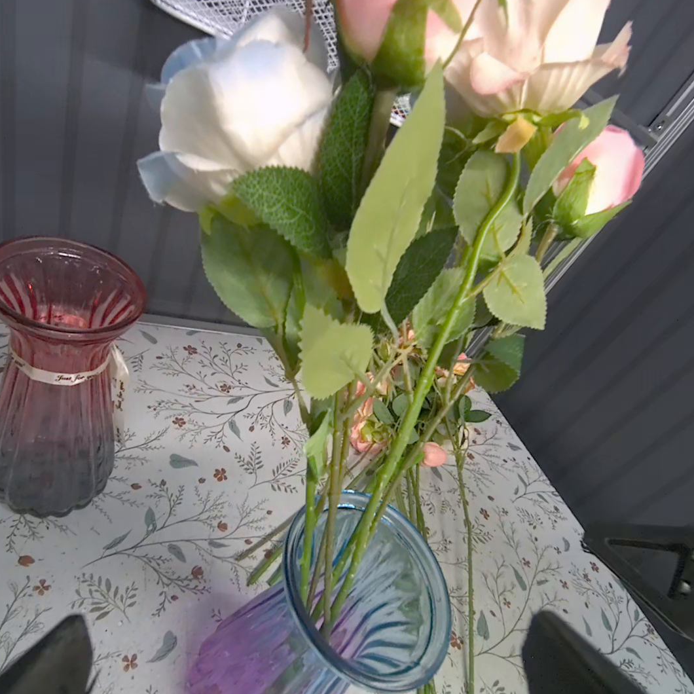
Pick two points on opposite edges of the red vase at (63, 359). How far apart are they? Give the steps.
Actual size ≈ 21.8 cm
Edge pixels: (59, 239), (70, 511)
Apparent size = sqrt((70 - 59)^2 + (511 - 239)^2) = 272 px
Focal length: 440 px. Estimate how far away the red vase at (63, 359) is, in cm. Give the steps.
Distance = focal length * actual size / apparent size = 440 * 21.8 / 272 = 35.3 cm
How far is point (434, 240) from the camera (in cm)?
19.5
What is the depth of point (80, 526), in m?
0.408
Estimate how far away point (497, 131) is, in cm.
20.5
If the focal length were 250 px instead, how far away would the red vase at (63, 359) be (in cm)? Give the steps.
Distance = focal length * actual size / apparent size = 250 * 21.8 / 272 = 20.0 cm
